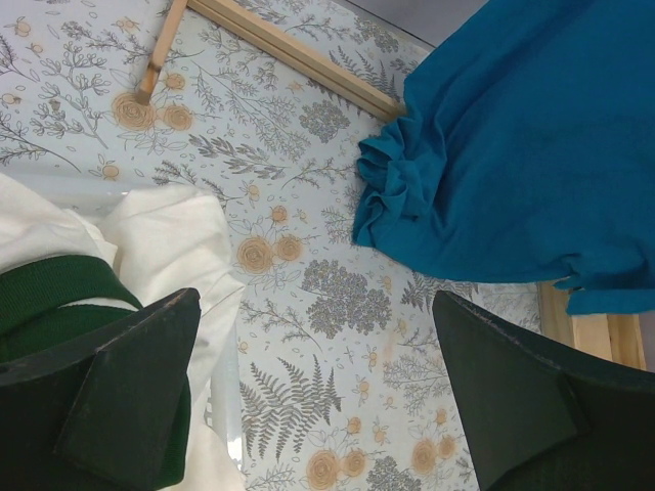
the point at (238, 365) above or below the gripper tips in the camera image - below
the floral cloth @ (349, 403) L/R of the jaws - right
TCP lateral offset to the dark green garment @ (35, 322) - left: 11.9 cm
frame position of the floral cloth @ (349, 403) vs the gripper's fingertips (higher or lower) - lower
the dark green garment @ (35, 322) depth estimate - 16.8 cm
